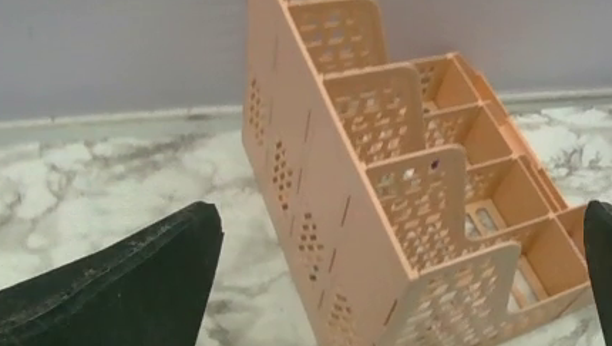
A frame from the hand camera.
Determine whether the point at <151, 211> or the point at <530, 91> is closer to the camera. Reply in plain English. The point at <151, 211> is closest.
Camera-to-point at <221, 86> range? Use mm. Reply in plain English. About 748 millimeters.
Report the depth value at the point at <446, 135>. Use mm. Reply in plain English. I'd estimate 733 millimeters.
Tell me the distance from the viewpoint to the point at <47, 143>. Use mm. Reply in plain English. Somewhere near 723 millimeters.
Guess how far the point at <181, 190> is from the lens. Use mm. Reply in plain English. I'd estimate 702 millimeters.
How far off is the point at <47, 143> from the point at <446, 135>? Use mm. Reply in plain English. ~440 millimeters
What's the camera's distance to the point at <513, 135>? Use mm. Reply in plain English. The point at <513, 135> sits about 745 millimeters away.
